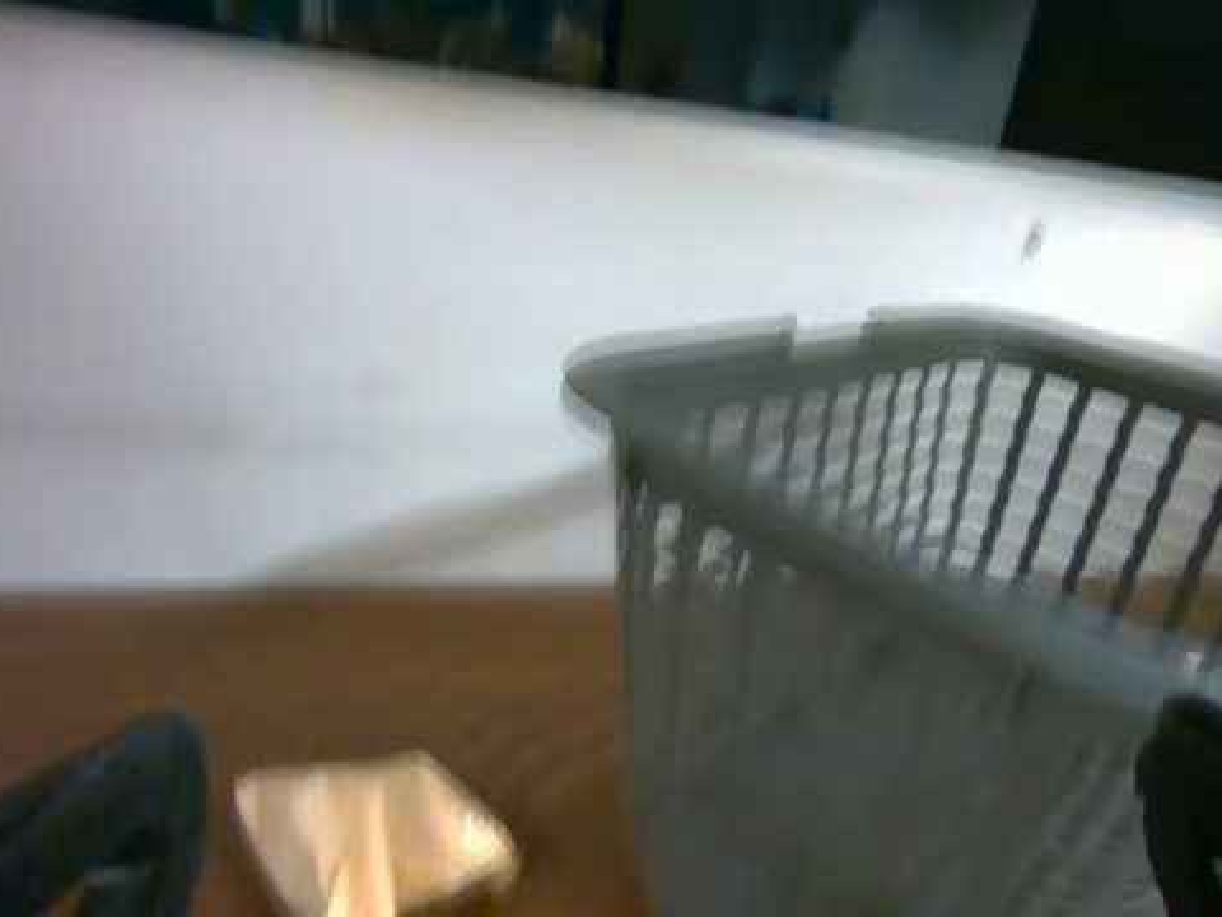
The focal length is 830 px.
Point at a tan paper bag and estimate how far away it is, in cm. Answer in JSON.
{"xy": [378, 844], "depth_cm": 36.4}
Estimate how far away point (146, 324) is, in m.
0.556
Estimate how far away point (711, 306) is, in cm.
65.5
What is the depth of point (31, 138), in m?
0.503
